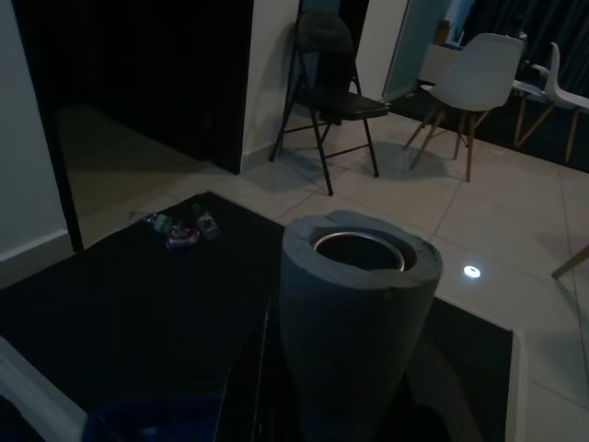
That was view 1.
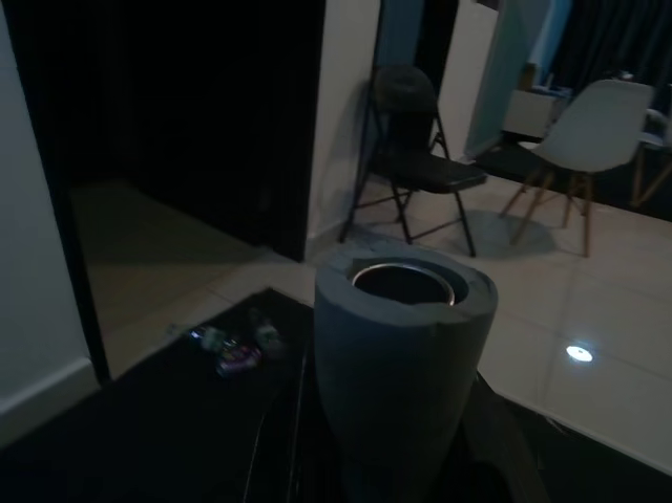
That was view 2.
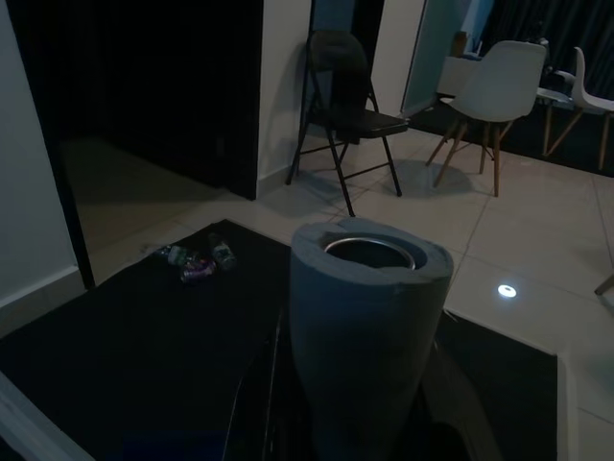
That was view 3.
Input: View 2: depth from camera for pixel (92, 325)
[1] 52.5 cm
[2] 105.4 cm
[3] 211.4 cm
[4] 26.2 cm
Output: [2] 105.4 cm
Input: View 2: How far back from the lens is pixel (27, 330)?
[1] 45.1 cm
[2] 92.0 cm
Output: [2] 92.0 cm
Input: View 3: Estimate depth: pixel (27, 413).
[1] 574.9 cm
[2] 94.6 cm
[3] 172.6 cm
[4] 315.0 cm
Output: [2] 94.6 cm
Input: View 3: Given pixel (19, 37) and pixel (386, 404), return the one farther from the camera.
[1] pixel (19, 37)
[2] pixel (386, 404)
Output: [1] pixel (19, 37)
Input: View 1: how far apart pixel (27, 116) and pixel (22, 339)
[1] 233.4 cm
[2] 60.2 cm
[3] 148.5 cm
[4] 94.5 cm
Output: [2] 60.2 cm
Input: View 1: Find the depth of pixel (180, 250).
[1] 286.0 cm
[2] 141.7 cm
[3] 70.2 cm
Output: [2] 141.7 cm
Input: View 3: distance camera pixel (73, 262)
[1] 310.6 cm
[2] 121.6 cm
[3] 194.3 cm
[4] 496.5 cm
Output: [2] 121.6 cm
